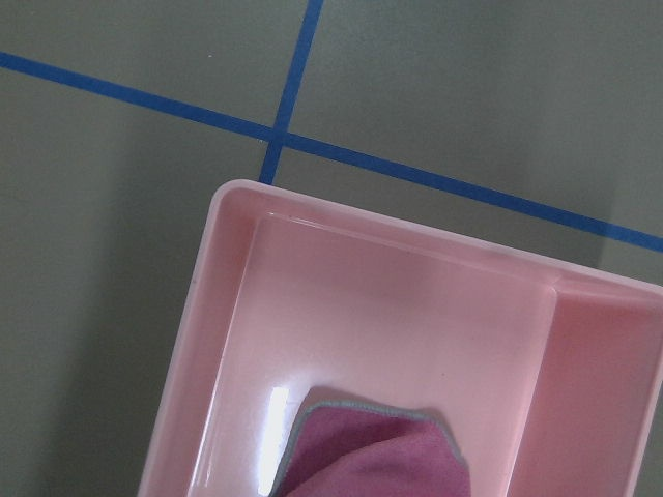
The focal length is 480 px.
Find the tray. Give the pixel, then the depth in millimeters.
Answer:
[238, 312], 330 millimeters

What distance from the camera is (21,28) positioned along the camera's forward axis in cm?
32.5

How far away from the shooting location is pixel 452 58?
0.334 m

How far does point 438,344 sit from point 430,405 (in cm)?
4.4

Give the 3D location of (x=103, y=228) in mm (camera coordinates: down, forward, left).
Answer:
(-13, 328, 158)

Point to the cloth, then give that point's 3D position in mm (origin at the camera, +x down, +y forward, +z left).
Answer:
[373,456], at (138, 317, -27)

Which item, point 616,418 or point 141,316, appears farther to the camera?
point 141,316

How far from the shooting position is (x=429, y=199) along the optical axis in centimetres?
33.6

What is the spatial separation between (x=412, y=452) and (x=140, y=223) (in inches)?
9.53

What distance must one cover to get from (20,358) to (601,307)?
385mm

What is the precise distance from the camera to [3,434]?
0.329 meters

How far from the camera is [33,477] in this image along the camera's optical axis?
0.330 meters

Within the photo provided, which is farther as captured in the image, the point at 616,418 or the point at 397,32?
the point at 397,32

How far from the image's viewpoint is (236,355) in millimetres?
330

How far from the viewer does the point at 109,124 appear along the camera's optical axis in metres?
0.328

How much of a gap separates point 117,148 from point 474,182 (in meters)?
0.248

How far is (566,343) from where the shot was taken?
31.9 cm

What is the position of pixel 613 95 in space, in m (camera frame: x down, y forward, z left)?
(-0.107, 0.339, -0.199)
